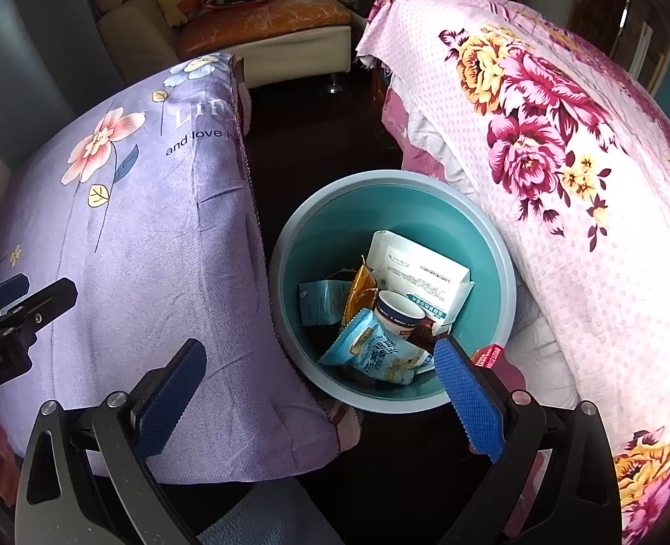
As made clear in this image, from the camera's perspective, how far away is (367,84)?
1.074 metres

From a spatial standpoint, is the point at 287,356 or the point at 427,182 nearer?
the point at 287,356

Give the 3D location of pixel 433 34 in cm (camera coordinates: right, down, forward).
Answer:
(16.7, -37.9, 31.0)

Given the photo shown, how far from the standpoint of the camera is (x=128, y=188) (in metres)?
0.225

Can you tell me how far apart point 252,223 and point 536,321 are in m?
0.353

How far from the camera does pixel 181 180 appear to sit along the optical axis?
22.0cm

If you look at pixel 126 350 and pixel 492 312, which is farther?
pixel 492 312

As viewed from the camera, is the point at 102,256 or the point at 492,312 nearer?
the point at 102,256

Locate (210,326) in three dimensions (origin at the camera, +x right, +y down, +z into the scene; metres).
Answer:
(-0.081, 0.036, 0.169)

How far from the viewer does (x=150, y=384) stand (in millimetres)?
70

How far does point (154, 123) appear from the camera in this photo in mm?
269

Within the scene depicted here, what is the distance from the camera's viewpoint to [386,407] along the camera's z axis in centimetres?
20.0

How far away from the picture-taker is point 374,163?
2.967 ft

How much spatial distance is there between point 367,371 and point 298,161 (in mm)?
833

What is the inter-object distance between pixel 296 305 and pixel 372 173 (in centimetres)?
16.1

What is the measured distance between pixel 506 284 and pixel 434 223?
11.6 cm

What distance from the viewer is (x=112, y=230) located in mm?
203

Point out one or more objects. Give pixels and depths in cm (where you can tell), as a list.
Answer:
- pink flowered cloth (575, 197)
- paper cup (397, 318): 28.8 cm
- white box (419, 271): 32.2 cm
